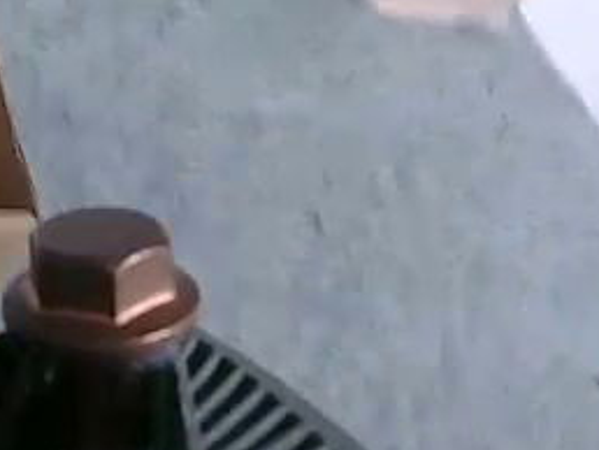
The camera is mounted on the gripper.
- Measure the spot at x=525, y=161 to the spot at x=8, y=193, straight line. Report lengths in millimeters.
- approximately 411 millimeters
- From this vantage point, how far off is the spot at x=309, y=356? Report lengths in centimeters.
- approximately 46.1 centimeters
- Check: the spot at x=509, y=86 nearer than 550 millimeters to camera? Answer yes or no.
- no
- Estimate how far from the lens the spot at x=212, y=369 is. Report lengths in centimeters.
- approximately 11.4 centimeters
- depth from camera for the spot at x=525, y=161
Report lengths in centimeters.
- approximately 68.9 centimeters
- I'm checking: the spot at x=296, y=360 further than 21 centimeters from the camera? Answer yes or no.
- yes
